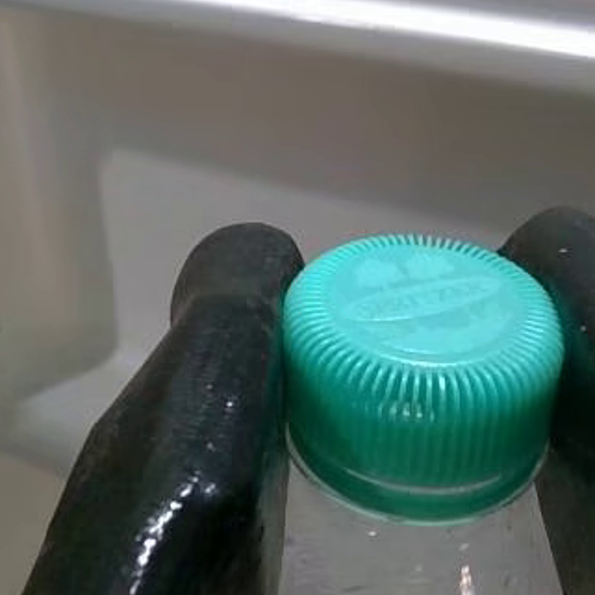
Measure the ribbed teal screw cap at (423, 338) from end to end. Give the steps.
Real span ~ 3.2 cm
Opposite edges: (423, 238), (423, 519)
Apparent span = 519 - 238 = 281 px
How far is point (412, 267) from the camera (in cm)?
8.5
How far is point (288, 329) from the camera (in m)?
0.08
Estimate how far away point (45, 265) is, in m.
0.33
